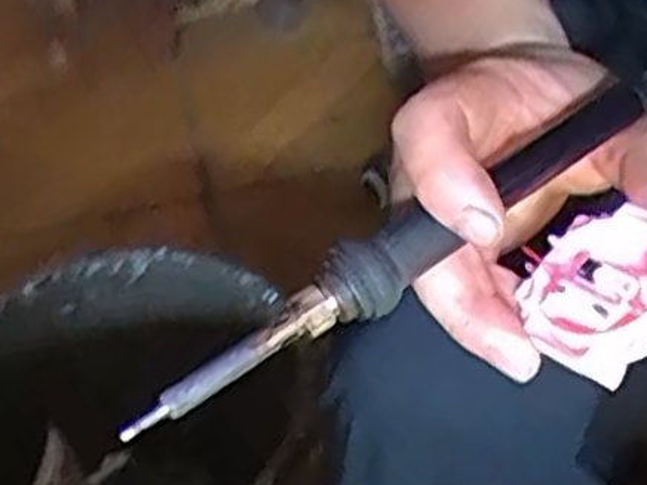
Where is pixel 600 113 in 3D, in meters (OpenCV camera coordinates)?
(0.085, -0.040, 0.305)

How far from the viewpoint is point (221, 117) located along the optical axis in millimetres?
1297

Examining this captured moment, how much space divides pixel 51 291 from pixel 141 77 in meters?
0.77

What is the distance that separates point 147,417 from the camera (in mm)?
258

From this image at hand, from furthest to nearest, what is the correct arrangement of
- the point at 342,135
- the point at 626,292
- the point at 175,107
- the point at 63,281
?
the point at 175,107
the point at 342,135
the point at 63,281
the point at 626,292

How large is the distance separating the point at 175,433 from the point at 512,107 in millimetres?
528

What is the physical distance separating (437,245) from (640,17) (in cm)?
18.9

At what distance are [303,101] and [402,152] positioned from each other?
3.508 feet

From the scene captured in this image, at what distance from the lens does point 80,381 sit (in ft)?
2.31

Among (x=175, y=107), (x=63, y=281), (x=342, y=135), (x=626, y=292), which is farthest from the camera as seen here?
(x=175, y=107)

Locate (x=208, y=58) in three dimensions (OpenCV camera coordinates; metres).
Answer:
(-0.171, -0.273, 1.439)

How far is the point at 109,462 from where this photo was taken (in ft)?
2.44

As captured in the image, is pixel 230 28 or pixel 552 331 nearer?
pixel 552 331

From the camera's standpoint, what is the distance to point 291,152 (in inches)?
49.34

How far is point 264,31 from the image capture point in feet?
4.82

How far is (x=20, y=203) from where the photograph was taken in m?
1.22

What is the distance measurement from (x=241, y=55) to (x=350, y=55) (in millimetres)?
163

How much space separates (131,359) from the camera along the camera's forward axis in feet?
2.40

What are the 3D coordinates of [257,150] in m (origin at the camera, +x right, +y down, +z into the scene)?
(-0.085, -0.118, 1.253)

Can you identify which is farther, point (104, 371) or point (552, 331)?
point (104, 371)

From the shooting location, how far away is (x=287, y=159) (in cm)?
124.7

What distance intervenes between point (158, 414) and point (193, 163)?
97.3 cm

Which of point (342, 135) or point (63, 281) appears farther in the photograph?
point (342, 135)
